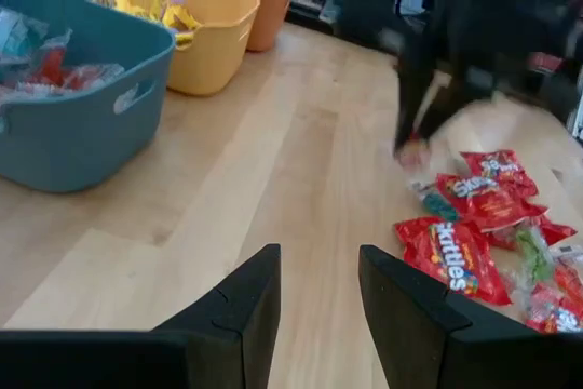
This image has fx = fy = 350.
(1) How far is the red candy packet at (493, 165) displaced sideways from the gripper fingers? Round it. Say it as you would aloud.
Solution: Right: twenty centimetres
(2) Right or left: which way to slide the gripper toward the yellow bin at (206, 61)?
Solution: Left
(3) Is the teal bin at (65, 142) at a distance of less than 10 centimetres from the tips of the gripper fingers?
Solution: No
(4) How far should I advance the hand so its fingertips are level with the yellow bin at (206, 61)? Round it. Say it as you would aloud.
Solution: Twenty-six centimetres
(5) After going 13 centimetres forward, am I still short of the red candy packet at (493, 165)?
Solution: Yes
